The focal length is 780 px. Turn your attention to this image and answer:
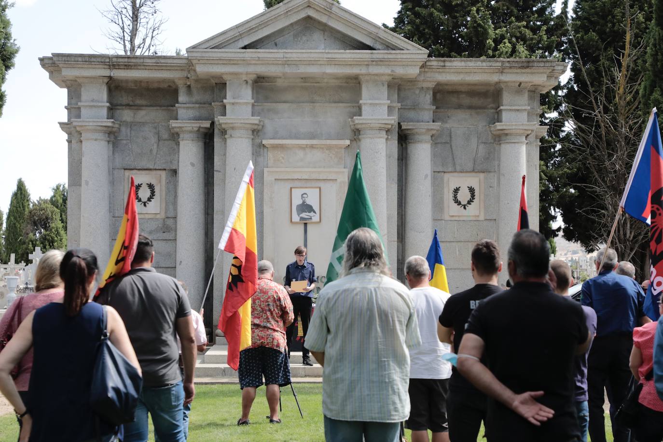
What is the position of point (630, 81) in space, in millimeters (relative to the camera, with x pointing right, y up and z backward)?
(10083, 4696, -26203)

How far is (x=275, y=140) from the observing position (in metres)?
14.2

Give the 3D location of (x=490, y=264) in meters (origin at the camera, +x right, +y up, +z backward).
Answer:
(1.08, -0.30, -5.26)

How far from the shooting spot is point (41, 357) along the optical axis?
4020 millimetres

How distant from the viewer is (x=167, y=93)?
49.1 ft

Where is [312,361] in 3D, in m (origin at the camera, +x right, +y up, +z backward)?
(-0.31, -2.34, -12.94)

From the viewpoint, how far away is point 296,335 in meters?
13.9

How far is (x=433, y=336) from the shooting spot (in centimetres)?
629

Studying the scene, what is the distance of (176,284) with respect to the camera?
5348 mm

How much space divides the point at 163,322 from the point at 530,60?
11.1 meters

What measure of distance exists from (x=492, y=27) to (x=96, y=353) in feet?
80.4

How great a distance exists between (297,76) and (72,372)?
35.5 feet

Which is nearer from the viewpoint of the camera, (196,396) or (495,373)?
(495,373)

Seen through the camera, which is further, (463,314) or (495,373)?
(463,314)

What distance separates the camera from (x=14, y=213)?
53.2 meters

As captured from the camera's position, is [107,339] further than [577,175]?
No

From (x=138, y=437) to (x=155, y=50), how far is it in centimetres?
2703

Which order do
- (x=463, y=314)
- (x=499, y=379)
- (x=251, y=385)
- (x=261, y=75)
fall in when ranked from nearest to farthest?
(x=499, y=379) < (x=463, y=314) < (x=251, y=385) < (x=261, y=75)

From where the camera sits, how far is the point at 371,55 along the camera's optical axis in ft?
45.7

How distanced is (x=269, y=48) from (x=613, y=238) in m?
14.3

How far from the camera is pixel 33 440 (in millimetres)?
4000

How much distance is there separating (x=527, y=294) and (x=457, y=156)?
11.4m

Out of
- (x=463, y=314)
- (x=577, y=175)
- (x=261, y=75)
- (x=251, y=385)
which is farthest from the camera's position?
(x=577, y=175)
